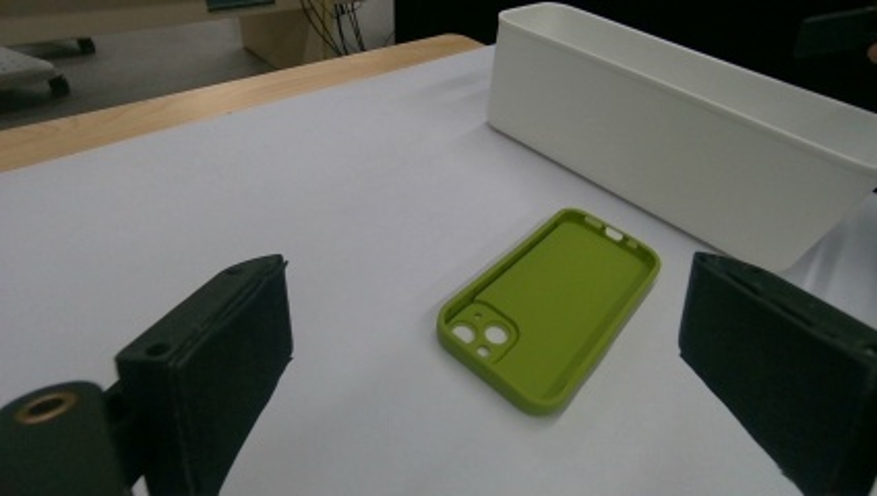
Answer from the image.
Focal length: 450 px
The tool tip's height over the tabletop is 11.4 cm.
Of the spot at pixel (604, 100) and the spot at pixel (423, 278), the spot at pixel (423, 278) is lower.
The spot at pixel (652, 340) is 0.0 cm above the tabletop.
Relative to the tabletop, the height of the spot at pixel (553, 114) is 4.1 cm.
